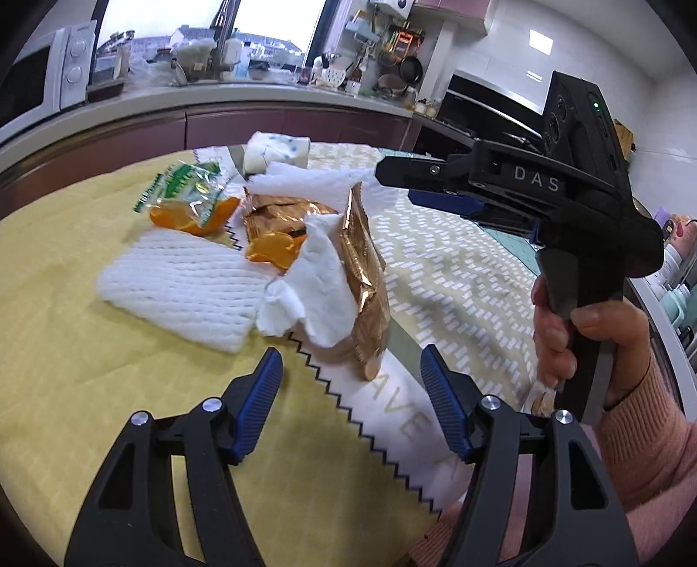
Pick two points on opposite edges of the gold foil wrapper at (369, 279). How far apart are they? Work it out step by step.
Real size ≈ 1.7 cm
Endpoints: (348, 283), (383, 278)
Size in pixels = √((383 − 348)² + (283 − 278)²) = 35 px
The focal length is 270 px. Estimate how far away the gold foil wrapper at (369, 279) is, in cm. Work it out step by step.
Depth = focal length × real size / size in pixels = 270 × 1.7 / 35 = 13.1 cm
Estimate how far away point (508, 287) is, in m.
0.264
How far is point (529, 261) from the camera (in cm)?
34.8
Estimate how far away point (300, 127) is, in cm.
79.8
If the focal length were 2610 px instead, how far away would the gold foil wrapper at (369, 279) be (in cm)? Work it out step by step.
Depth = focal length × real size / size in pixels = 2610 × 1.7 / 35 = 126.8 cm
